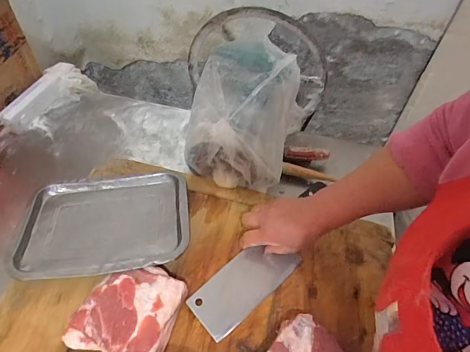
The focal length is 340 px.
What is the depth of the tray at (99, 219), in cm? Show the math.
Edge pixels: (16, 240), (189, 220)
Physical size ≈ 28.2 cm
Size in pixels = √((189 - 16)² + (240 - 220)²) = 174 px
Distance = focal length × physical size / size in pixels = 340 × 28.2 / 174 = 55.1 cm
